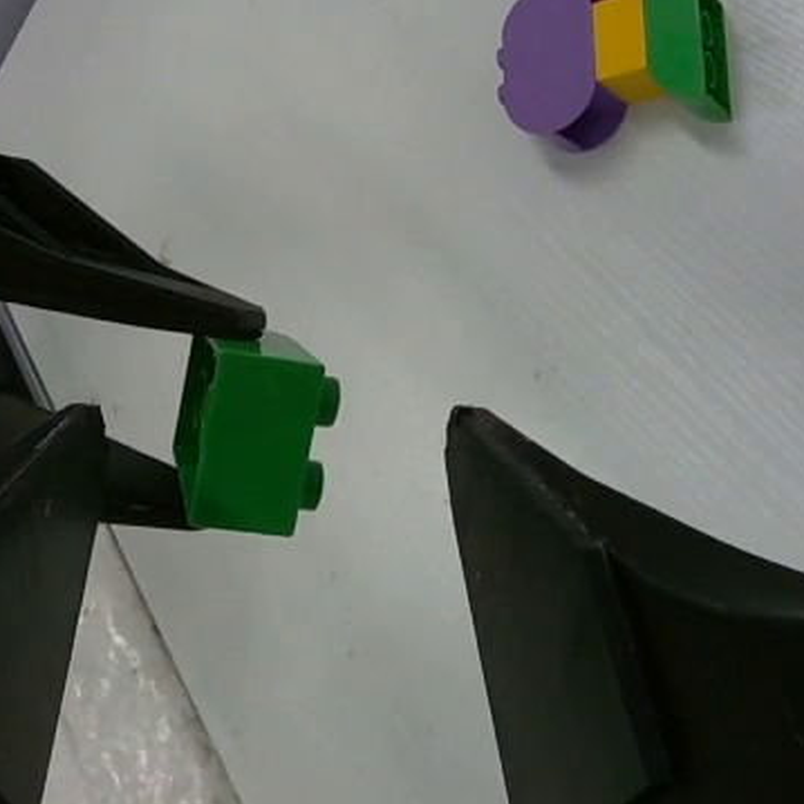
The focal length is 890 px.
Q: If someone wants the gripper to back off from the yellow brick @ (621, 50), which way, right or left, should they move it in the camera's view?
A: left
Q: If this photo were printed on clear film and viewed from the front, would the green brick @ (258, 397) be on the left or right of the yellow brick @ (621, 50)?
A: left
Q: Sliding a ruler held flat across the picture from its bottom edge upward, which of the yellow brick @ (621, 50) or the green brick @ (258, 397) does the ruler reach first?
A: the green brick
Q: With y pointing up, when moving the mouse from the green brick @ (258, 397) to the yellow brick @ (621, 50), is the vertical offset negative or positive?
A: positive
